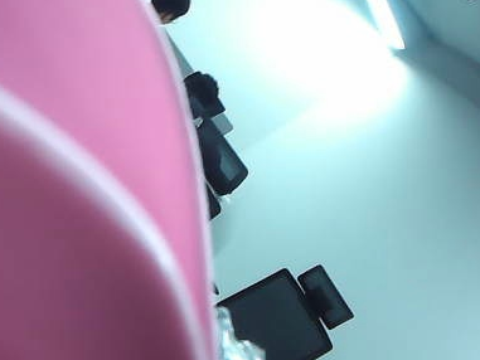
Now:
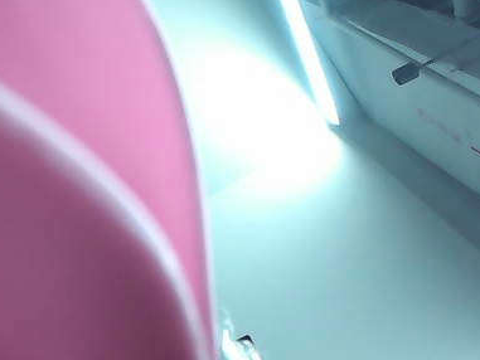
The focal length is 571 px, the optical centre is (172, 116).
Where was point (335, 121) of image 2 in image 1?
[399, 46]
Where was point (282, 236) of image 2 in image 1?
[349, 168]
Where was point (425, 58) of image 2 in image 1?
out of view
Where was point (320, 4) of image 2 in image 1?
out of view
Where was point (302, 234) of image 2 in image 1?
[370, 165]
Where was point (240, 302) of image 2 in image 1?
[309, 236]
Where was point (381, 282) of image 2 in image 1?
[456, 207]
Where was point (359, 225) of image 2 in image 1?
[430, 152]
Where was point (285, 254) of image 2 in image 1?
[353, 186]
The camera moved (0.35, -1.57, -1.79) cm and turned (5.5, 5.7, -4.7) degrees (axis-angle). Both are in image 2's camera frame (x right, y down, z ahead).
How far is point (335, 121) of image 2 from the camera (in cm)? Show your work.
In image 1: (399, 46)
Lens distortion: small
With the camera's turn undone = (399, 46) rotated by (-5.5, -5.7, 4.7) degrees = (337, 118)
Parallax in y = 118 - 121 = -3 px, too small to triangulate
Estimated depth: about 478.1 cm
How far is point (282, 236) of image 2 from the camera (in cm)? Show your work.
In image 1: (349, 168)
Lens distortion: small
With the camera's turn undone = (349, 168) rotated by (-5.5, -5.7, 4.7) degrees = (284, 234)
Parallax in x = 284 - 282 = 2 px, too small to triangulate
Estimated depth: about 413.4 cm
